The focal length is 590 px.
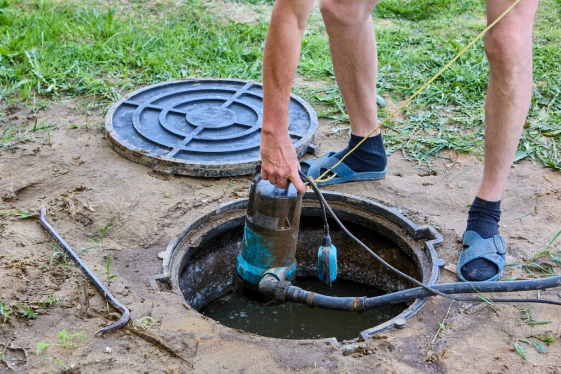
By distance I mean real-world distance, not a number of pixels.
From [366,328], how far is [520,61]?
57.7 inches

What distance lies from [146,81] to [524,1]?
2.58m

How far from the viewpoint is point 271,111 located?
2076 mm

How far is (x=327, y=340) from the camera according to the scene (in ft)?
6.87

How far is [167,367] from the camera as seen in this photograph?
76.5 inches

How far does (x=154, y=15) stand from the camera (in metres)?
5.04

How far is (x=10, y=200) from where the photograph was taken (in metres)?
2.84

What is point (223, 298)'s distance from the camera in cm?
312

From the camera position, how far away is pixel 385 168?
3.17 metres

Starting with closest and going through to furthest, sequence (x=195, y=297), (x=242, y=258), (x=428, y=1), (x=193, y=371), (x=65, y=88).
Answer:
(x=193, y=371), (x=242, y=258), (x=195, y=297), (x=65, y=88), (x=428, y=1)

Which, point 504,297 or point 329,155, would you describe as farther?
point 329,155

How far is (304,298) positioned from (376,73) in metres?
1.32

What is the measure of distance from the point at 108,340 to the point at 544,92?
126 inches

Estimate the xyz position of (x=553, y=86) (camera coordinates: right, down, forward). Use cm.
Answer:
(181, -67, 390)

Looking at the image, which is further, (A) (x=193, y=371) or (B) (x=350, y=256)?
(B) (x=350, y=256)

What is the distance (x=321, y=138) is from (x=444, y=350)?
1.71 m

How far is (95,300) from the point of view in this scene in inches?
87.0

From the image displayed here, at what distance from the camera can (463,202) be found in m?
2.91

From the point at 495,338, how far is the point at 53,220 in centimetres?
194

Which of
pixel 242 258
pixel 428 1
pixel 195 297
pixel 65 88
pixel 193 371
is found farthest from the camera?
pixel 428 1

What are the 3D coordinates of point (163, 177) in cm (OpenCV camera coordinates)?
(-61, -5, 305)

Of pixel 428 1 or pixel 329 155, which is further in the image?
pixel 428 1

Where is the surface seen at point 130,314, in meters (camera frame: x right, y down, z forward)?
(-0.55, 0.47, 2.15)
